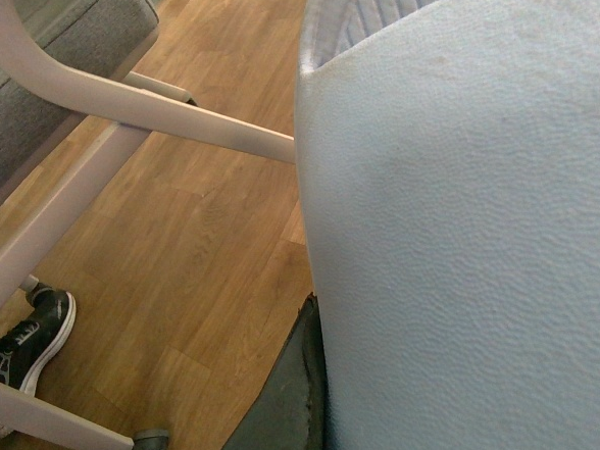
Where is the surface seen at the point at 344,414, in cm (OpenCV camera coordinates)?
(0.7, 3.2, 6.8)

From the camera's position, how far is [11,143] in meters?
0.325

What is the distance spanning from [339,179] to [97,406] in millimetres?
767

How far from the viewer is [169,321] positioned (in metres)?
0.707

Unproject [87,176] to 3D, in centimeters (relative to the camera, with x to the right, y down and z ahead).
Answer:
(-20.0, -4.6, 37.7)

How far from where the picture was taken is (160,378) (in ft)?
2.136

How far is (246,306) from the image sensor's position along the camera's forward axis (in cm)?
65.3

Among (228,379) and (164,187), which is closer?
(228,379)

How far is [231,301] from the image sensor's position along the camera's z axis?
0.672m

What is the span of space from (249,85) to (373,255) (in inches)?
37.40

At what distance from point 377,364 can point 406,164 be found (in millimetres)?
32

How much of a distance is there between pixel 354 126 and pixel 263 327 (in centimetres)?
58.3

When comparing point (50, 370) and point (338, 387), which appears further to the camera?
point (50, 370)

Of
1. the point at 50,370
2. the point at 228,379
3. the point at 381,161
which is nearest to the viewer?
the point at 381,161

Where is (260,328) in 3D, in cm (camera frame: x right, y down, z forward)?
(-6.0, 15.7, 62.2)

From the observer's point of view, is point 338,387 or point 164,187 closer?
point 338,387

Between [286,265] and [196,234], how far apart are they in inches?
9.07

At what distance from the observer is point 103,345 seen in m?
0.745

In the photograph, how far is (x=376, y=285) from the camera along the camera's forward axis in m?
0.066

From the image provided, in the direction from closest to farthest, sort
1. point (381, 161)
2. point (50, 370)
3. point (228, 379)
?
point (381, 161) < point (228, 379) < point (50, 370)

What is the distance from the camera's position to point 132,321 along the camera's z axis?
2.446 feet

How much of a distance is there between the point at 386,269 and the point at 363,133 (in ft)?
0.073

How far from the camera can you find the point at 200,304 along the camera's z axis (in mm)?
698
